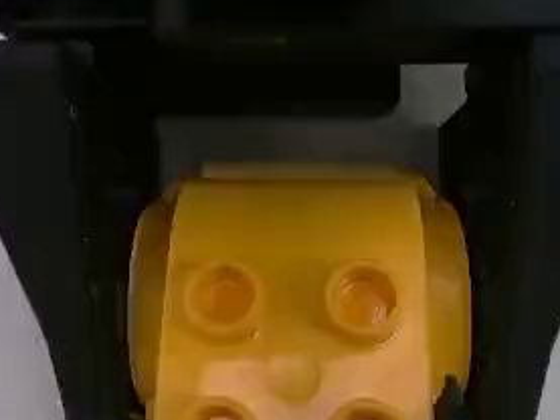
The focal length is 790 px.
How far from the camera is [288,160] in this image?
0.565 ft

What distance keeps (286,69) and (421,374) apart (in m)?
0.078

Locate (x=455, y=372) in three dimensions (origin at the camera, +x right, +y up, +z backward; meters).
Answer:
(0.022, -0.021, -0.101)

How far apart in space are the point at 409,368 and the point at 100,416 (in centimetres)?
5.3

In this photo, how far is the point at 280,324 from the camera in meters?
0.091

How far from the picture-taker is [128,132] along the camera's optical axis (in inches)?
5.36

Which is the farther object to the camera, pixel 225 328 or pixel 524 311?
pixel 524 311

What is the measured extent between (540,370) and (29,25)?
8.8cm

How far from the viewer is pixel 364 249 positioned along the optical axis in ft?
0.308

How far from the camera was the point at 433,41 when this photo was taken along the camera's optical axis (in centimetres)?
10.9

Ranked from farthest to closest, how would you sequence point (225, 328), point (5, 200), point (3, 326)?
1. point (3, 326)
2. point (5, 200)
3. point (225, 328)

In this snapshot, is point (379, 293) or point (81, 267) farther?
point (81, 267)

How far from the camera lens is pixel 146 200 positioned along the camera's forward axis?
15.0 centimetres

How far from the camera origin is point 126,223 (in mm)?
129

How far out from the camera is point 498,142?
0.119 metres

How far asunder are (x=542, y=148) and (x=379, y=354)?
0.038 meters

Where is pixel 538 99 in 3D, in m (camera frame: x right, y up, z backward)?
(0.034, 0.015, -0.104)

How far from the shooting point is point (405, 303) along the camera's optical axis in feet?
0.301

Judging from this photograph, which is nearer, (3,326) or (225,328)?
(225,328)

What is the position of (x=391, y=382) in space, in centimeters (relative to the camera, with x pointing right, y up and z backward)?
(1.2, -1.9, -8.9)

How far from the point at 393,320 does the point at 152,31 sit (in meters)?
0.052

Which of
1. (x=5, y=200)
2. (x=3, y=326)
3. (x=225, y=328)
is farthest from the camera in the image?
(x=3, y=326)

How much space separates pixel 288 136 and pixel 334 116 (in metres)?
0.011
